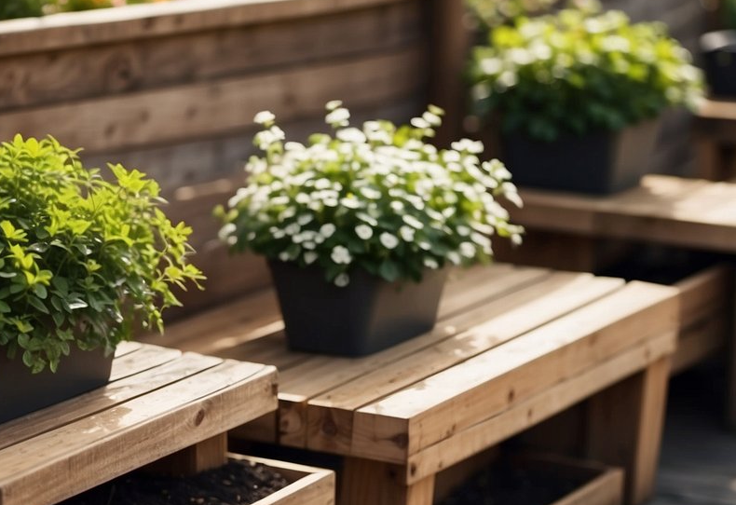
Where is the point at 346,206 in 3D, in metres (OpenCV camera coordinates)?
(-0.05, -0.10, 3.40)

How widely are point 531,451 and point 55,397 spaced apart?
184 cm

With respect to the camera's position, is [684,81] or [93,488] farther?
[684,81]

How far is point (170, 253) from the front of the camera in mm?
3811

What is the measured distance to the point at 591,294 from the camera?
162 inches

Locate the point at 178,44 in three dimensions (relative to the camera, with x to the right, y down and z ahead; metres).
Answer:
(-0.49, -0.54, 4.00)

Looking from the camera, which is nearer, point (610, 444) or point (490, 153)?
point (610, 444)

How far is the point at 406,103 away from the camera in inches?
194

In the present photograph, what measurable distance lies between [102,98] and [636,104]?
175 cm

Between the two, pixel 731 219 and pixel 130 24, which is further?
pixel 731 219

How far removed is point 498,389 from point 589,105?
1511 millimetres

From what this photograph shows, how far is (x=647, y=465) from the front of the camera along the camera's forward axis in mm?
4251

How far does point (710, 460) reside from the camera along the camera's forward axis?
15.2 ft

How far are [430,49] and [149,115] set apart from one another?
1.31 metres

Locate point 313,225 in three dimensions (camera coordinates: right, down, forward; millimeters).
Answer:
(-121, -59, 3448)

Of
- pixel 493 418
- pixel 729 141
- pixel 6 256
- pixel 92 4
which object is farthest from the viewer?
pixel 729 141

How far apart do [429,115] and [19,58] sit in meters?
0.97

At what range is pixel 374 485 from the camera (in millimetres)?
3224

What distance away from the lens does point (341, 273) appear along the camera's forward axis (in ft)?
11.1

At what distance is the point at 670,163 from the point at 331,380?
3.75 meters

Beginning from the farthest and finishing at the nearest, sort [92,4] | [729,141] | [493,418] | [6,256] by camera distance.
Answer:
[729,141]
[92,4]
[493,418]
[6,256]

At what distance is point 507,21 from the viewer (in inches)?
211

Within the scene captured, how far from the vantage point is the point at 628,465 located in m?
4.21
